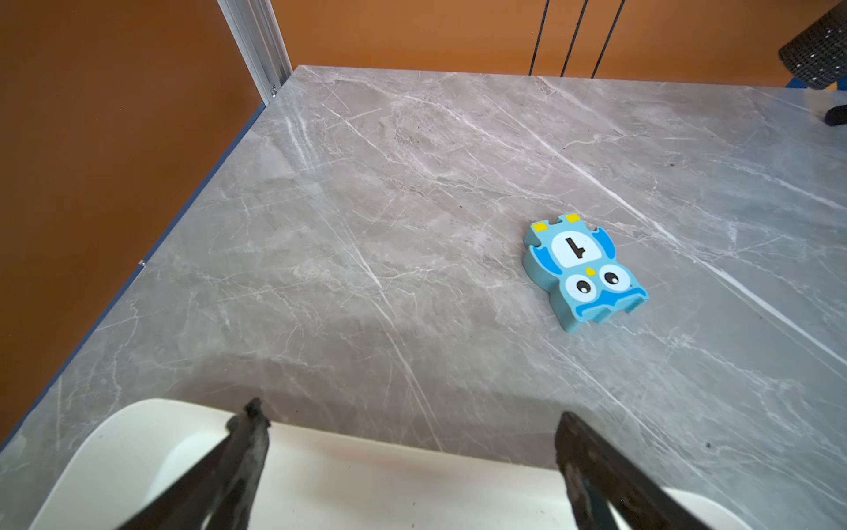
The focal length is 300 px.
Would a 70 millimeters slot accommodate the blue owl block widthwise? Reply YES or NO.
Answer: YES
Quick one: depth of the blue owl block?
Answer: 187 millimeters
